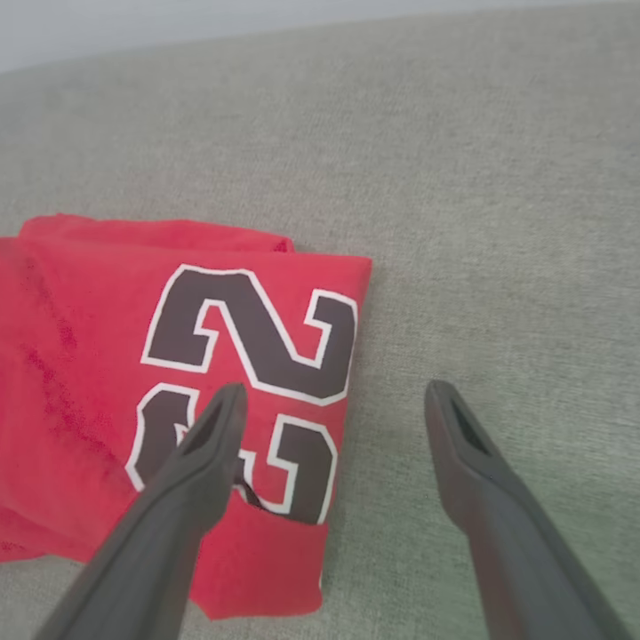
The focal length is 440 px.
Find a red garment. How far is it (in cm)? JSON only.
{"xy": [47, 343], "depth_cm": 18.0}
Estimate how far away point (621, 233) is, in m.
0.182
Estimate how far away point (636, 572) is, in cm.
13.7
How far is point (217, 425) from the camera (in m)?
0.091
